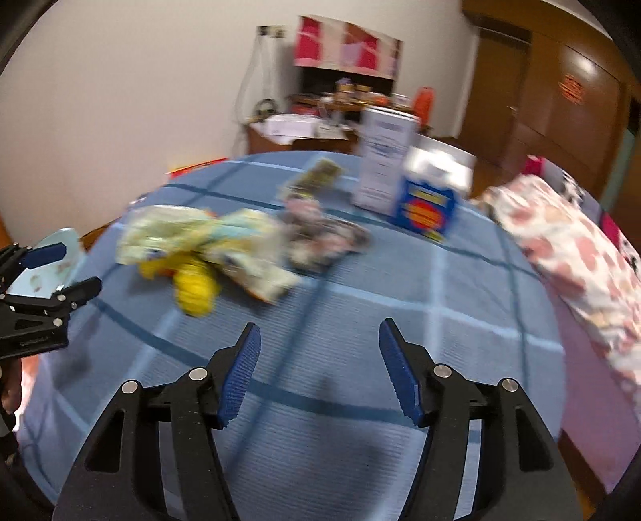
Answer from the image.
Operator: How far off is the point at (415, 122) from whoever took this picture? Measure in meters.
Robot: 0.221 meters.
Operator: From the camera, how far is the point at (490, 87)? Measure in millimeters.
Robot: 2198 millimeters.
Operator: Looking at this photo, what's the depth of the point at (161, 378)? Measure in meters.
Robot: 0.145 meters.
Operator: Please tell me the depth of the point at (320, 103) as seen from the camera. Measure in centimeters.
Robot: 122.7 centimeters.
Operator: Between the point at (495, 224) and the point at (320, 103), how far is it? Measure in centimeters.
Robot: 129.0 centimeters.
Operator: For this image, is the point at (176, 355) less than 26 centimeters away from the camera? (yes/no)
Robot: Yes.
